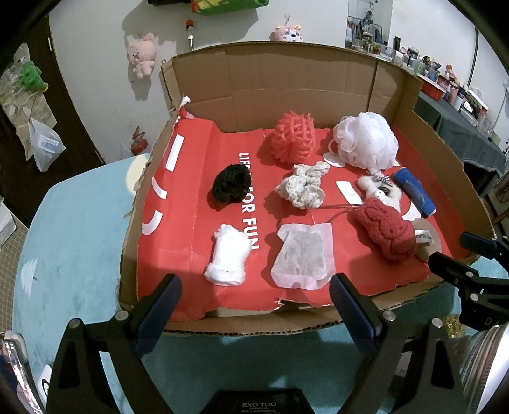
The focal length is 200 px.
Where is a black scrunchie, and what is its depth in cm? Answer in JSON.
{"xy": [229, 184], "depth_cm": 17.0}
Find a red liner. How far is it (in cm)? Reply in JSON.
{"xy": [178, 229], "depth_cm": 16.1}
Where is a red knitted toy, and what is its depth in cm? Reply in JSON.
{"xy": [386, 230], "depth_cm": 14.6}
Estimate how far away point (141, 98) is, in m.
0.864
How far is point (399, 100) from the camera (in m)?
0.209
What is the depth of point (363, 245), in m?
0.166
